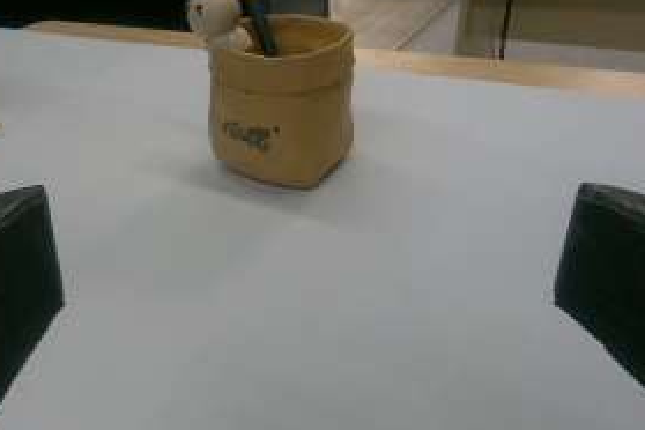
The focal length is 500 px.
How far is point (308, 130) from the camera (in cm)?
26.4
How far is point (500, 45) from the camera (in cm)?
141.2
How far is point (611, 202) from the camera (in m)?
0.079
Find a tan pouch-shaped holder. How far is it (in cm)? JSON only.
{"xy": [280, 125], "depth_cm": 26.2}
